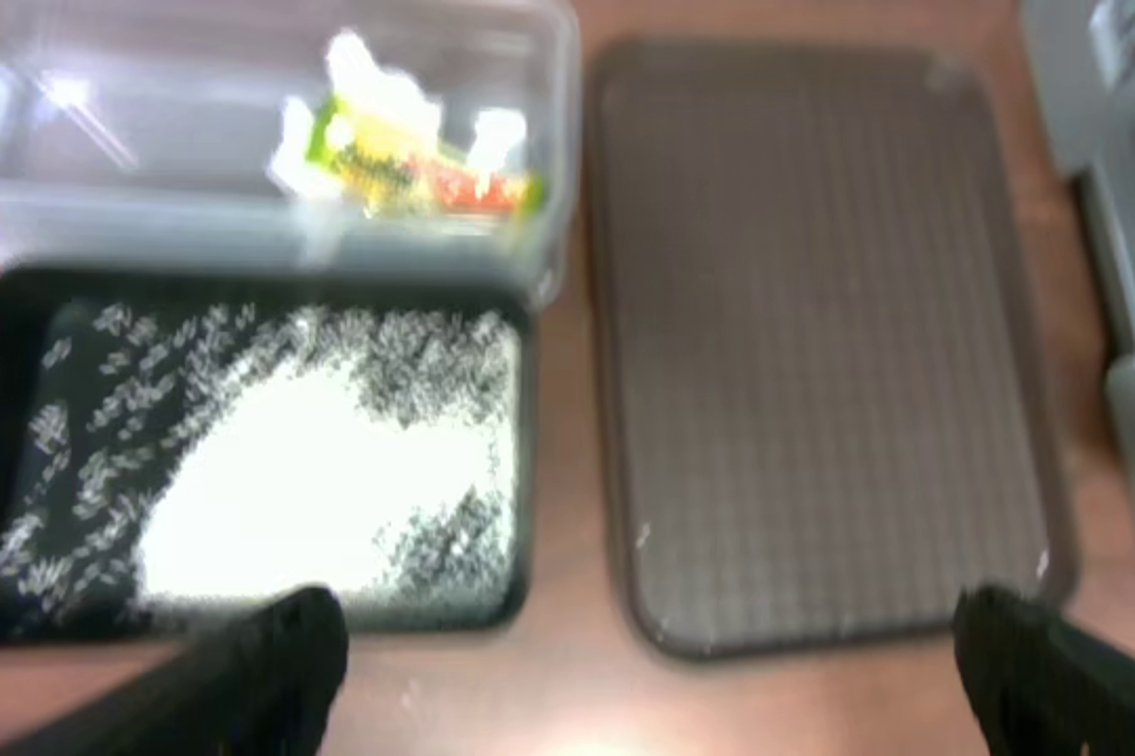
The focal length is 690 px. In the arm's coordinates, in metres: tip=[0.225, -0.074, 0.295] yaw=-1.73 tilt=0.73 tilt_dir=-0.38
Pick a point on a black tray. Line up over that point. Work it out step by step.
Black tray: at (38, 295)
Where the gripper would land: (541, 571)
Gap right in the image ≈ -0.269 m
Gap up in the image ≈ 0.139 m
Image right, in the arm's axes = (cos(yaw), sin(yaw)) = (cos(-1.73), sin(-1.73)) = (-0.159, -0.987)
Image up, in the arm's axes = (-sin(yaw), cos(yaw)) = (0.987, -0.159)
Move = gap right · image right + gap up · image up = -0.269 · (-0.159, -0.987) + 0.139 · (0.987, -0.159) = (0.180, 0.243) m
New position = tip + move = (0.225, -0.074) + (0.180, 0.243) = (0.405, 0.169) m
Length of the move = √(0.180² + 0.243²) = 0.302 m
Lined up already (within 0.02 m)? 0.302 ≥ 0.02, so no
